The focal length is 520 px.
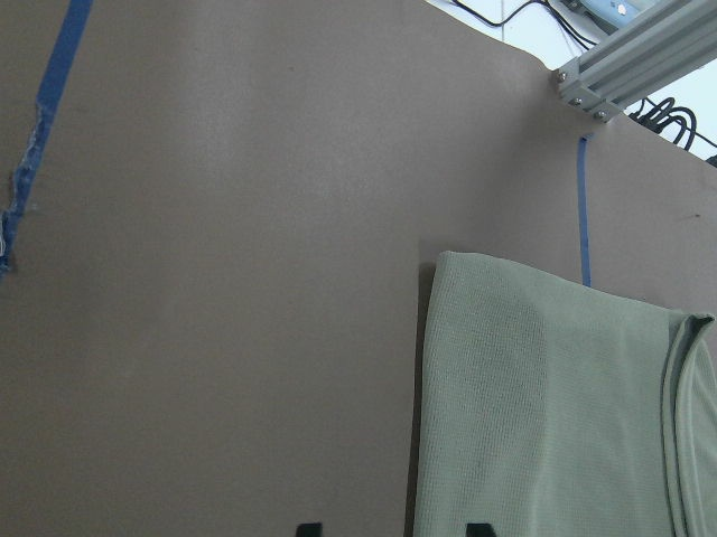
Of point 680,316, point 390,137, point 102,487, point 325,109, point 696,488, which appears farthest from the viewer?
point 680,316

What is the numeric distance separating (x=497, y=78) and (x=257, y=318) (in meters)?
0.299

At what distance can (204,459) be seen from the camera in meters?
0.252

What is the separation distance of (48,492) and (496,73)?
42.3 centimetres

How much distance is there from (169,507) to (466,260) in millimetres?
231

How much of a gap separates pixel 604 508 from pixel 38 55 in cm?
45.2

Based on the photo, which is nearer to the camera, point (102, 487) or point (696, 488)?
point (102, 487)

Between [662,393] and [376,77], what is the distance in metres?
0.353

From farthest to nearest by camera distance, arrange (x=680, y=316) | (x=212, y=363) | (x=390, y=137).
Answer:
(x=680, y=316) > (x=390, y=137) > (x=212, y=363)

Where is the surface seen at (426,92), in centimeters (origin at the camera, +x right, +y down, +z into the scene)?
(5.1, -13.5, 39.3)

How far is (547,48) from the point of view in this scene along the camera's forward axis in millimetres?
676

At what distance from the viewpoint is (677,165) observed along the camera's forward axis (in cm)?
55.8

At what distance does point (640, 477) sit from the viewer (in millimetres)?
402

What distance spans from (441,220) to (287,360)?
0.505 ft

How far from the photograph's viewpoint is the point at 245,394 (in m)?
0.270

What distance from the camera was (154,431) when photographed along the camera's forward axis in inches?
9.63

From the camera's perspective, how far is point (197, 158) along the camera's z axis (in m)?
0.289

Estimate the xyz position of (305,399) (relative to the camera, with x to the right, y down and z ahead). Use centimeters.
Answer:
(-2.9, 7.0, 28.5)

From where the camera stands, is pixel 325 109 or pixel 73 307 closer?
pixel 73 307

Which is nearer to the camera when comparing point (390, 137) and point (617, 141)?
point (390, 137)

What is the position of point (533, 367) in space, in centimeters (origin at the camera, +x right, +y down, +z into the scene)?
(12.6, 6.9, 37.6)

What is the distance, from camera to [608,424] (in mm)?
399

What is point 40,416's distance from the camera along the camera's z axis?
224mm
